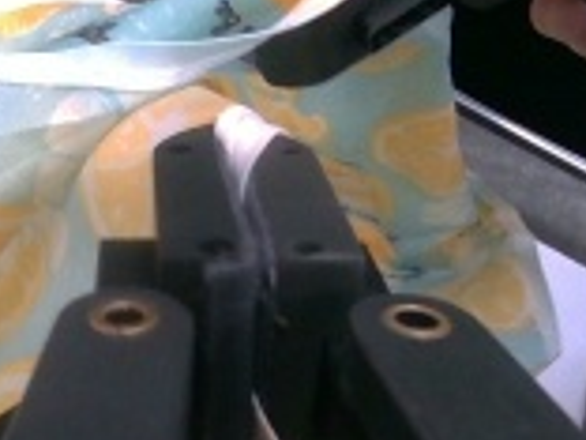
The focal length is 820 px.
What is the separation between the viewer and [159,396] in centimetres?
6.5

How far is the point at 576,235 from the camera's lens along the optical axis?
1708 millimetres

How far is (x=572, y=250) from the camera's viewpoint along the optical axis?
5.501ft

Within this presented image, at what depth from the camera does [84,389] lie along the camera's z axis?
6.5cm

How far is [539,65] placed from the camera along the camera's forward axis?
1587 mm

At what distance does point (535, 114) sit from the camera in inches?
65.77

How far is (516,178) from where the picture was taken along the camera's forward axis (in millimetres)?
1745
